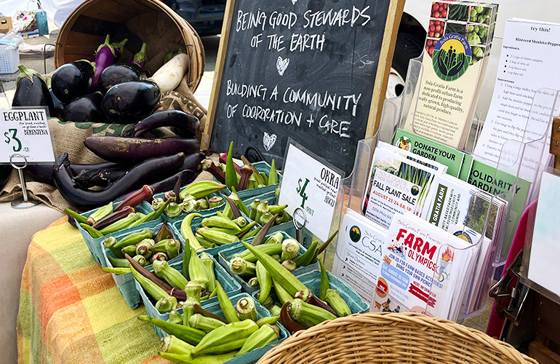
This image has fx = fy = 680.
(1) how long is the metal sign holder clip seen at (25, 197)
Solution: about 96 millimeters
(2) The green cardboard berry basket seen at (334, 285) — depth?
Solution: about 897 millimeters
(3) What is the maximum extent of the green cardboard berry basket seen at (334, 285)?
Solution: about 150 millimeters
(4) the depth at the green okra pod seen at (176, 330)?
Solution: about 820 millimeters
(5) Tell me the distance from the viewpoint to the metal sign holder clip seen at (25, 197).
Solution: about 1199 millimeters
